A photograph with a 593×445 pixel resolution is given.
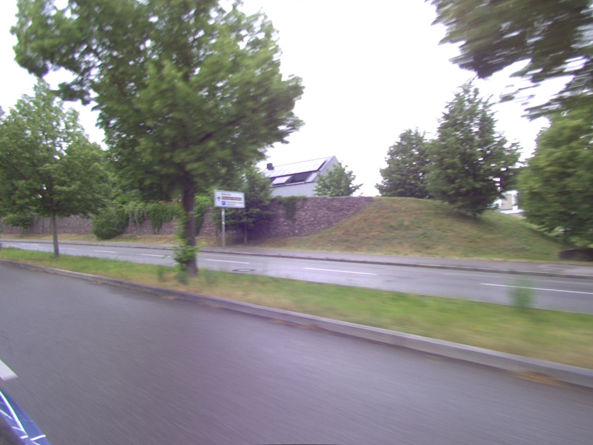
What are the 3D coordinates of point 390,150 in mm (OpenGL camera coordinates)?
(8290, 6160, -32352)

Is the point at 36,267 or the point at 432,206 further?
the point at 432,206

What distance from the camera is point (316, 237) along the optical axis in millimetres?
24563

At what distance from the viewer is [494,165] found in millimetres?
21686

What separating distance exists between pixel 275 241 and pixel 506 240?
1461 centimetres

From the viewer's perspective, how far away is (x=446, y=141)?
75.8ft

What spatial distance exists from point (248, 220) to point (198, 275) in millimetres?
18158

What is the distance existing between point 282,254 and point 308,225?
6.52 m

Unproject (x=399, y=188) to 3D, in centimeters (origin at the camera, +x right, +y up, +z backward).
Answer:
(866, 275, -3085)

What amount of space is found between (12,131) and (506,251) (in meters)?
23.0

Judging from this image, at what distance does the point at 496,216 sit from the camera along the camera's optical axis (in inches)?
1093

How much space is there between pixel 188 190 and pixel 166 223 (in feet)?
92.7

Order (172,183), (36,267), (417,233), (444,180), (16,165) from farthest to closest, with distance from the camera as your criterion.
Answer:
(444,180) → (417,233) → (16,165) → (36,267) → (172,183)

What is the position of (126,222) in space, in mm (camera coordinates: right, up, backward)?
(-18496, -31, -40589)

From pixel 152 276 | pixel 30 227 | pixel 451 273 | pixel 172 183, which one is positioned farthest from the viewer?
pixel 30 227

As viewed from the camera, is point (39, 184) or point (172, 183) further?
point (39, 184)

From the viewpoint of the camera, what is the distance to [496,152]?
72.9 feet

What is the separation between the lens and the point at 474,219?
23.5m

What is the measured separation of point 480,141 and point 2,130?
936 inches

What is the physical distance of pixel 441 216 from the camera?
76.8ft

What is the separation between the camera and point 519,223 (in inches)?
1141

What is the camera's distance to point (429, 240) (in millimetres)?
20509
